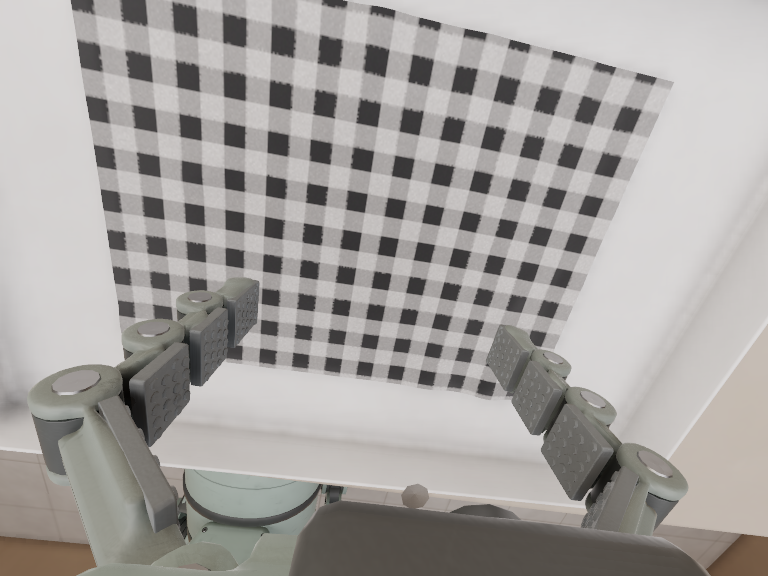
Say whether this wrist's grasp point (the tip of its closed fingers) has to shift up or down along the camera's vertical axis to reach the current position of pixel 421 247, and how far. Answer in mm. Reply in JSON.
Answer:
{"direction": "up", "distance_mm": 48}

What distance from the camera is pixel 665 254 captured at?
0.24 m

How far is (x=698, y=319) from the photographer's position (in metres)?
0.25

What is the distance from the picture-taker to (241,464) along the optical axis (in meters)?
0.26

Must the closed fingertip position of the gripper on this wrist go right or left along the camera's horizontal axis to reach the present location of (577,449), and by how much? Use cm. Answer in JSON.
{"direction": "right", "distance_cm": 6.1}

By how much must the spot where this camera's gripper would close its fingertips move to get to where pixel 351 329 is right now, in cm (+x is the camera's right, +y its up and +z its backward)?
(-2.5, -1.8, -10.4)

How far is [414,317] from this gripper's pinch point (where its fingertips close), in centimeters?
10.5

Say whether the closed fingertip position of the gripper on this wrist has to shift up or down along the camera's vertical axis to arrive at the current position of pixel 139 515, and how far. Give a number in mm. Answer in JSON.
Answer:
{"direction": "down", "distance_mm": 21}

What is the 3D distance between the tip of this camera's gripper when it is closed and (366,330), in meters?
0.11

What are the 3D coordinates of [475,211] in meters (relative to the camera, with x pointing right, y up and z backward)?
(0.066, 0.055, -0.219)

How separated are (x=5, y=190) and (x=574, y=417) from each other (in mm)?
359

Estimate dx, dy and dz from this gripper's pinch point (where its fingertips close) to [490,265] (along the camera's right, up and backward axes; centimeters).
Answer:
(8.4, 3.4, -8.5)

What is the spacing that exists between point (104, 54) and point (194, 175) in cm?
7.7

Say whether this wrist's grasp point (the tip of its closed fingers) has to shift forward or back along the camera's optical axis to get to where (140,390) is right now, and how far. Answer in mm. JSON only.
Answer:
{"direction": "back", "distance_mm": 76}

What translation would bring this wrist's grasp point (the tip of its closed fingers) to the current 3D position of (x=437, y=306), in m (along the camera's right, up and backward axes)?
(0.046, 0.002, -0.098)

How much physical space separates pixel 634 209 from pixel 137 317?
1.287 ft

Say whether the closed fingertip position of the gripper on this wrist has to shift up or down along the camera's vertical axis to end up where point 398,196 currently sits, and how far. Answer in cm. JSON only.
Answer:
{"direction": "up", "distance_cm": 8.2}

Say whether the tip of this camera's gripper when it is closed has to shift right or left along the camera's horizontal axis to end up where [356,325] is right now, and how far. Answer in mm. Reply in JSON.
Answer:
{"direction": "left", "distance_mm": 21}

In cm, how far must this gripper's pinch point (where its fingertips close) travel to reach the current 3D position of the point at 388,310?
9.8

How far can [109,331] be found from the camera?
9.93 inches
